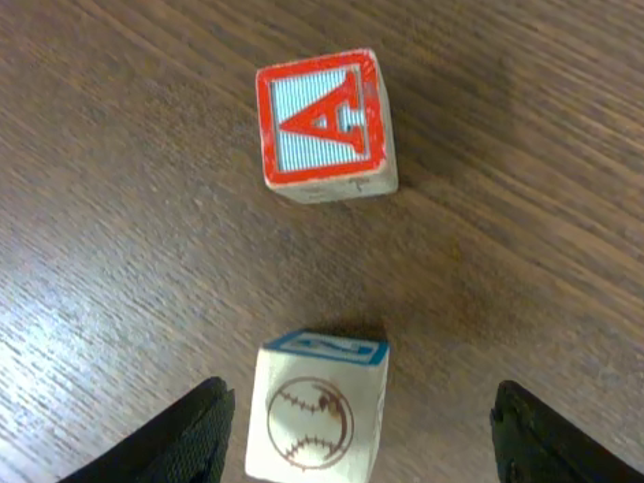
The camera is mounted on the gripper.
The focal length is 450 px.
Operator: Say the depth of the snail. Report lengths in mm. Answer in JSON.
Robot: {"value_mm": null}
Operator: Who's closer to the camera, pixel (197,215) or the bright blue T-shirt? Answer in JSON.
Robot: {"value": null}
Operator: How far does the camera sit from the block located at (320,415), in mm? Answer in JSON.
Robot: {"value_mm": 103}
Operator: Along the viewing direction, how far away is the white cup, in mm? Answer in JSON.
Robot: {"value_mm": null}
